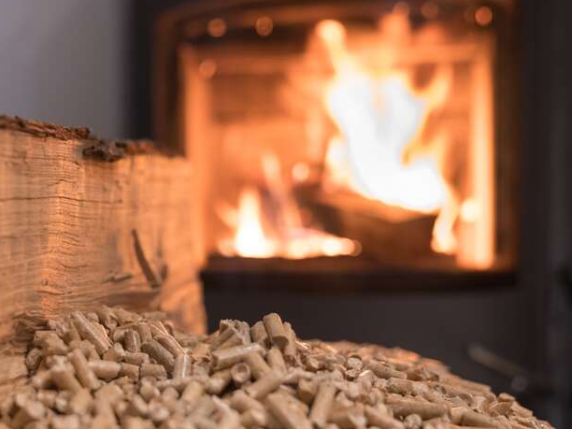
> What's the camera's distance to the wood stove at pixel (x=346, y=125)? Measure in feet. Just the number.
4.8
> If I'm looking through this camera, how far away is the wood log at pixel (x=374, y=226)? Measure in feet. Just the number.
4.7
